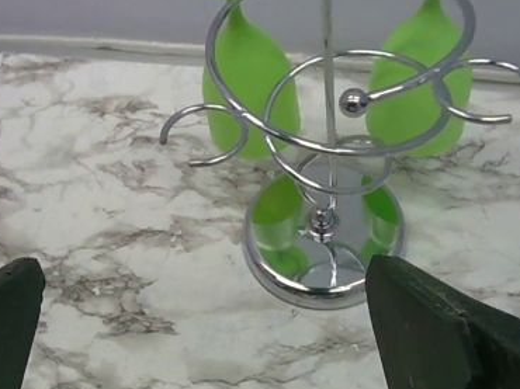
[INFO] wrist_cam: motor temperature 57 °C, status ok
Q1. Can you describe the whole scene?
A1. A shiny metal stand with a round mirrored base and curling wire arms stands on a white surface with grey-brown marbling. Two bright green, teardrop-shaped objects are at the stand's left and right, and their color reflects in the base. Dark gripper fingers come in at the lower left and lower right, and a plain pale strip runs along the top behind the stand.

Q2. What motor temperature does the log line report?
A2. The log line reports a motor temperature of 57 °C.

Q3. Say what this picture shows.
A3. It shows a chrome-colored wire stand with a round base and two green pear-shaped objects, with dark gripper fingers at the lower edges.

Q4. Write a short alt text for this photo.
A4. A shiny metal stand with curled wire arms and two bright green pieces on a marble-patterned surface.

Q5. How far would my fingertips travel in a straight line to get to the rack near (328, 271)?
A5. Distance is 338 millimetres.

